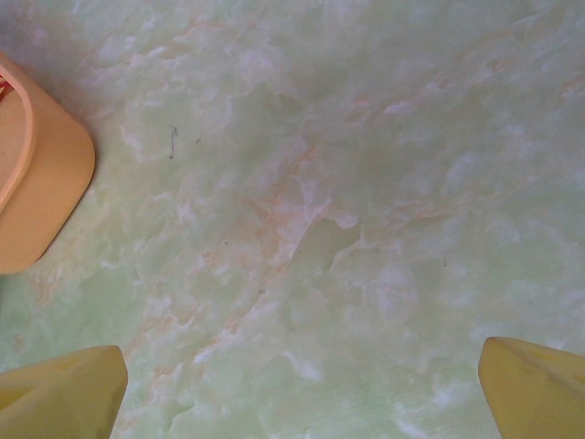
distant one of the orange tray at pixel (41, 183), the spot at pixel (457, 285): The orange tray at pixel (41, 183)
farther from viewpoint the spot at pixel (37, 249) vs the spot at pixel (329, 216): The spot at pixel (37, 249)
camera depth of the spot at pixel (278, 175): 241 millimeters
